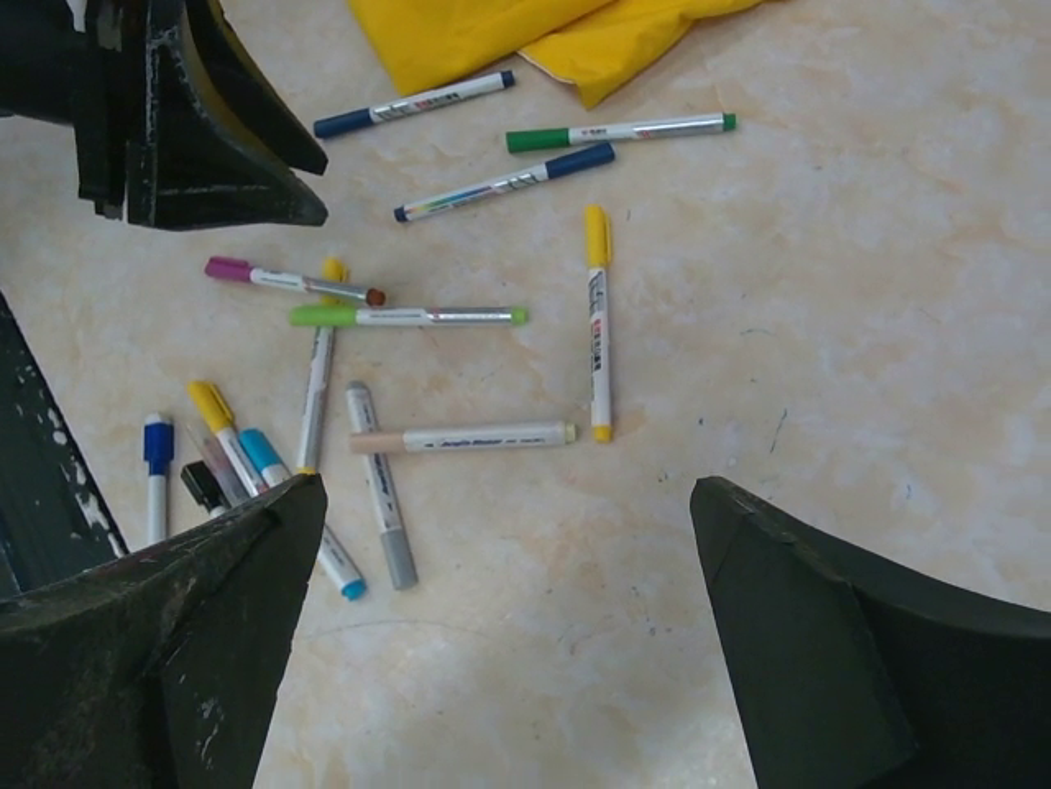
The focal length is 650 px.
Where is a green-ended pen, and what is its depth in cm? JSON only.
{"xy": [716, 122], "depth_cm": 38.0}
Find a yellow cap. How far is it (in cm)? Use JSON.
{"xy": [596, 222], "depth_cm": 37.6}
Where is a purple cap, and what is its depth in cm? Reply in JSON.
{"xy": [232, 270], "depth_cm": 41.5}
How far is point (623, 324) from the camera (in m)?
0.365
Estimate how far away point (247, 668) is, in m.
0.108
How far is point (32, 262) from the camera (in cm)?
47.0
